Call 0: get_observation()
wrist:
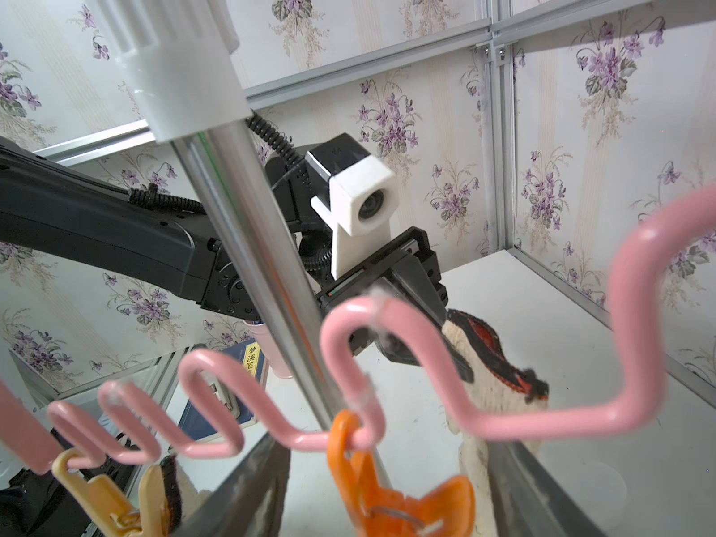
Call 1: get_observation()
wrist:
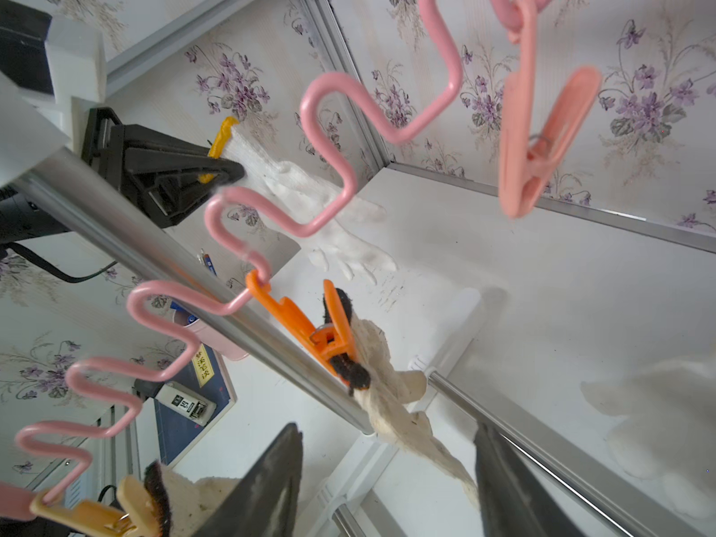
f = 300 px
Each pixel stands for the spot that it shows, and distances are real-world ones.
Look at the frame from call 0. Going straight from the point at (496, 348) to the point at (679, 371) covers 0.395 m.
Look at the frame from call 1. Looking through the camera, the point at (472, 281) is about 0.435 m away.
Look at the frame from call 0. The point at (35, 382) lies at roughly 0.663 m from the camera.
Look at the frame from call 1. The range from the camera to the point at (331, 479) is 0.328 m.
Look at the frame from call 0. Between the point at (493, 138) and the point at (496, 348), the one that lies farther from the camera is the point at (493, 138).
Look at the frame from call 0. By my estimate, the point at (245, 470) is 0.076 m from the camera.
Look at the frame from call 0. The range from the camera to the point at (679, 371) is 0.344 m.
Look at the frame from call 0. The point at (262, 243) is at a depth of 0.108 m.
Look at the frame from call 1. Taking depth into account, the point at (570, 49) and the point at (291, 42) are 0.493 m apart.
